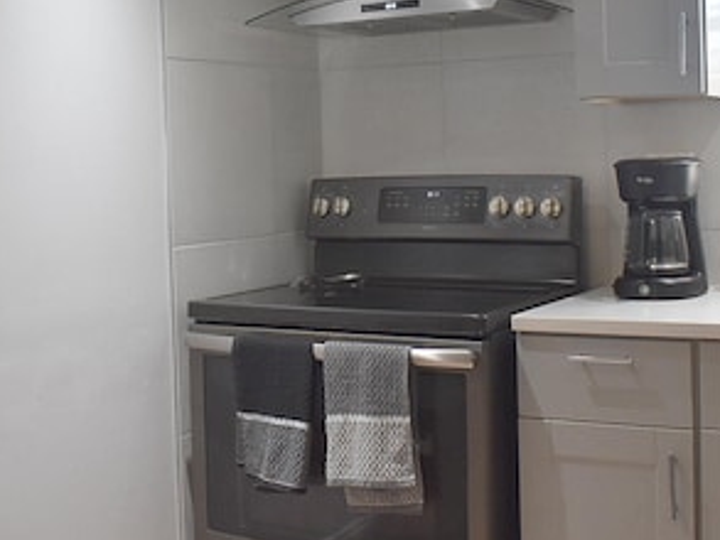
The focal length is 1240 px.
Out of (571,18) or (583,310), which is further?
(571,18)

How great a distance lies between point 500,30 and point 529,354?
1.04m

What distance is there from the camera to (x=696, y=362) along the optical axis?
8.10 feet

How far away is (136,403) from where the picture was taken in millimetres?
2892

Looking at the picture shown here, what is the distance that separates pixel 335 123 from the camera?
3551 millimetres

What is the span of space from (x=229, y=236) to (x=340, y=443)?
0.76m

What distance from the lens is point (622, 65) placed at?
285 centimetres

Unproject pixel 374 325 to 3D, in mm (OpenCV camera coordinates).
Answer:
(32, 118, 2699)

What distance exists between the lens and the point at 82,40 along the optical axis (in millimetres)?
2686

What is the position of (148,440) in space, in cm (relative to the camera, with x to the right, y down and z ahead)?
(-49, 40, 293)

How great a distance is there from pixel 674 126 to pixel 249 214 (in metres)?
1.11

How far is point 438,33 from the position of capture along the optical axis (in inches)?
132

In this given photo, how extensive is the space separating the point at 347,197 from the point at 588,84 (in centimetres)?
79

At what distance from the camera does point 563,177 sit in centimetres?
312

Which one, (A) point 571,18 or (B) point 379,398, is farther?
(A) point 571,18

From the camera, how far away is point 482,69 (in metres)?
3.31

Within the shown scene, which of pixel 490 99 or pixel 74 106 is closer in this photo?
pixel 74 106

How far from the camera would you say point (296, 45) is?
3.44m

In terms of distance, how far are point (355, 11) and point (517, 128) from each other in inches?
23.5

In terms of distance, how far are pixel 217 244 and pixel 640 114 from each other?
112cm

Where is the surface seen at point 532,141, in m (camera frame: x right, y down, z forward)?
(0.45, -0.34, 3.27)
